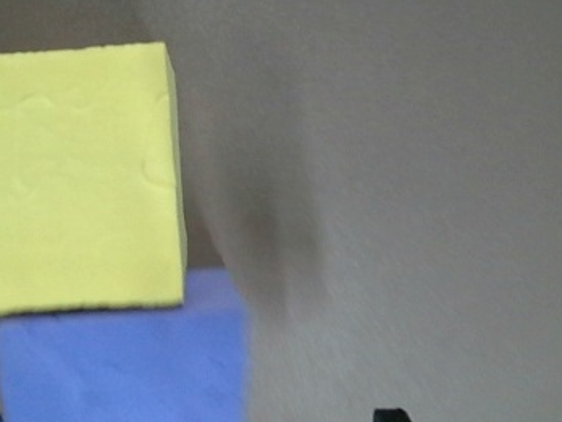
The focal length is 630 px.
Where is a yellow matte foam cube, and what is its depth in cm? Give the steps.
Position in the image: (50, 147)
Edge pixels: (44, 52), (60, 310)
Apparent span = sqrt((60 - 44)^2 + (310 - 52)^2) = 258 px
Real span ≈ 6.3 cm
Depth = focal length * real span / apparent span = 630 * 6.3 / 258 = 15.4 cm
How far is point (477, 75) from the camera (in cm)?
21.6
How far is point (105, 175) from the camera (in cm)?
15.2
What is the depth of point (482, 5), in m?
0.21
